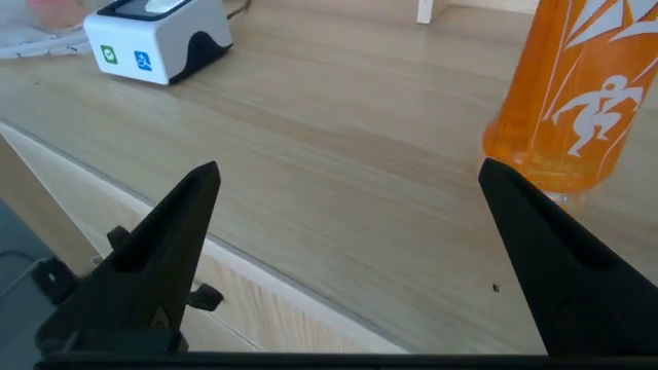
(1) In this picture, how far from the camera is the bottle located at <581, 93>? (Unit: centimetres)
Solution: Looks like 15.6 centimetres.
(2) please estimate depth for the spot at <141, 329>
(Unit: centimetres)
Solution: About 6.3 centimetres from the camera.
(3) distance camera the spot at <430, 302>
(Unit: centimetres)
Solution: Close to 17.6 centimetres.
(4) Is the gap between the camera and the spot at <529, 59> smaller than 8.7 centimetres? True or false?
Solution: false
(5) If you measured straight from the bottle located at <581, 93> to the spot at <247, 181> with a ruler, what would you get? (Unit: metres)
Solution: 0.204 metres or so.
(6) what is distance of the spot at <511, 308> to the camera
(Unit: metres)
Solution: About 0.171 metres.
